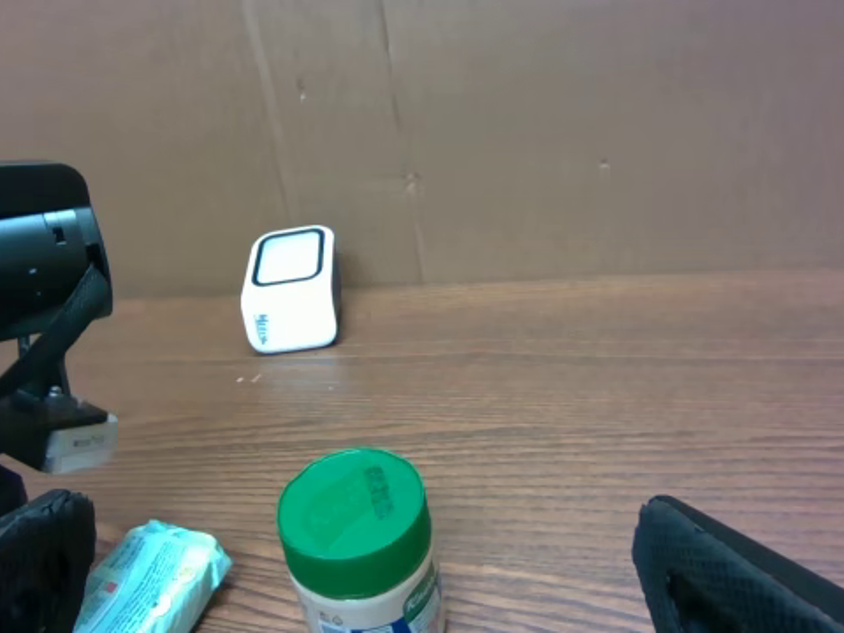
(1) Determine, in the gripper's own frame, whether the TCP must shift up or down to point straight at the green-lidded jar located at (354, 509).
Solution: Down.
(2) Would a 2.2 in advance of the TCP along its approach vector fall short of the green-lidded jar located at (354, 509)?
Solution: Yep.
